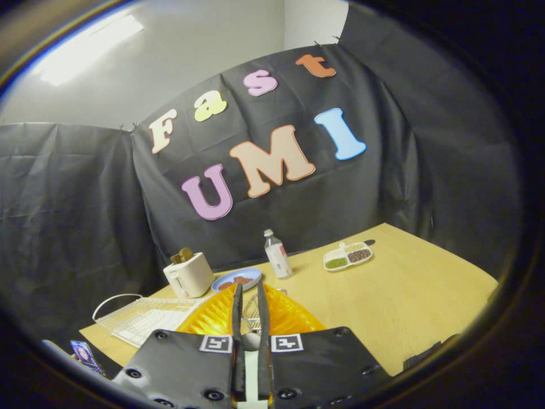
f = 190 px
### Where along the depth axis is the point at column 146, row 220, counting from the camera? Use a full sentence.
Judging by eye, the point at column 146, row 220 is 40.7 inches from the camera.

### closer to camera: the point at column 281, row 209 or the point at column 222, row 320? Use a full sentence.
Of the point at column 281, row 209 and the point at column 222, row 320, the shallower in depth is the point at column 222, row 320.

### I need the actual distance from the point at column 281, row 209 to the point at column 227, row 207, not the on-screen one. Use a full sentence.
From the point at column 281, row 209 to the point at column 227, row 207 it is 12.0 inches.

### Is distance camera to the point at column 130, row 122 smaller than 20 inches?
No.

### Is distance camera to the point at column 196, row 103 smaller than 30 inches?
No.

